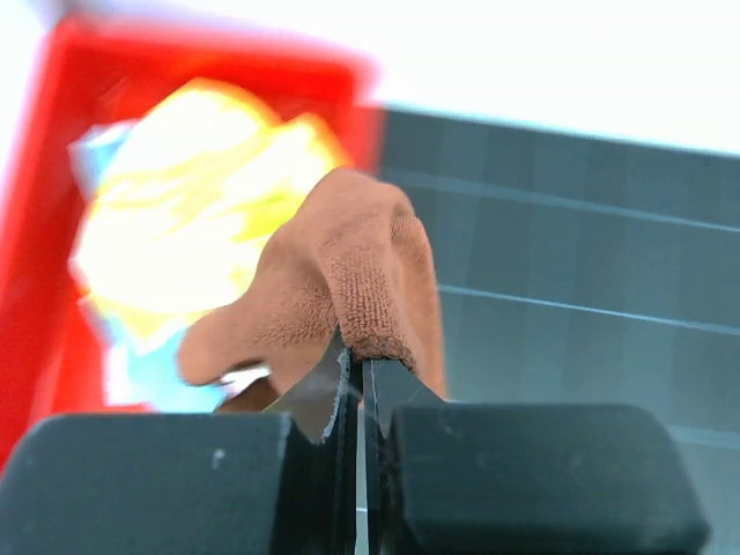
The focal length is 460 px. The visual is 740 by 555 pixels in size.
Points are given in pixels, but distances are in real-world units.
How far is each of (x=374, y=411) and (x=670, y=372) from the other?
0.488 metres

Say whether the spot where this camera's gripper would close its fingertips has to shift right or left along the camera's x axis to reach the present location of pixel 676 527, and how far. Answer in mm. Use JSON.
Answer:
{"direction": "right", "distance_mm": 23}

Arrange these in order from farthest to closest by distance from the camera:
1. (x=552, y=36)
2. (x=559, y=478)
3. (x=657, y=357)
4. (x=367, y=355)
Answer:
1. (x=657, y=357)
2. (x=552, y=36)
3. (x=367, y=355)
4. (x=559, y=478)

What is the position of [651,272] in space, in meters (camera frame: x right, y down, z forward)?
(0.296, -0.008, 0.474)

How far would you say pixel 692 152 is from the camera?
501mm

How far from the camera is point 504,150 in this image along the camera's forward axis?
49.1 cm

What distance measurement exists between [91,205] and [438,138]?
1.200ft

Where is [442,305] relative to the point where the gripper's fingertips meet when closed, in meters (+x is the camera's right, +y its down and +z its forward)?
(0.075, 0.008, 0.309)

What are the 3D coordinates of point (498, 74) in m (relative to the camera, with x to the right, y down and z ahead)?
(0.125, -0.200, 0.440)

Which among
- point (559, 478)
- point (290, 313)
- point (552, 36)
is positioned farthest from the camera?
point (552, 36)

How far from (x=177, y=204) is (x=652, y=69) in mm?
451

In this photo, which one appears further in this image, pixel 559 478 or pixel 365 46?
pixel 365 46

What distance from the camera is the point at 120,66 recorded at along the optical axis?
0.426 m

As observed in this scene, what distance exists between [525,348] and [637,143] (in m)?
0.266

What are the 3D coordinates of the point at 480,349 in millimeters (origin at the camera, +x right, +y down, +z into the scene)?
(109, 69, 452)

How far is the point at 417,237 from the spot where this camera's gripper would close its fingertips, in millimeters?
39

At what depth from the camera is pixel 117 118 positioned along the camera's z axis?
0.468 meters

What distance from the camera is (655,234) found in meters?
0.482

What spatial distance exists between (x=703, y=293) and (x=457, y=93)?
0.334 meters

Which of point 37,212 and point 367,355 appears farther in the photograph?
point 37,212

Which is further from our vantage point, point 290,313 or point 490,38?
point 490,38

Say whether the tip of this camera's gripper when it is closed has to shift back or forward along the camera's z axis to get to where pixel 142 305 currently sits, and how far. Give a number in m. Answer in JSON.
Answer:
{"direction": "forward", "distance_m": 0.246}

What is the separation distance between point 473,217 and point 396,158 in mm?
103

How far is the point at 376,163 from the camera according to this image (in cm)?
48.2

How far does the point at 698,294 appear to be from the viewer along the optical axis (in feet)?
1.550

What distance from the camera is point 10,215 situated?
1.238ft

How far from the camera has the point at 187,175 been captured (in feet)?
1.381
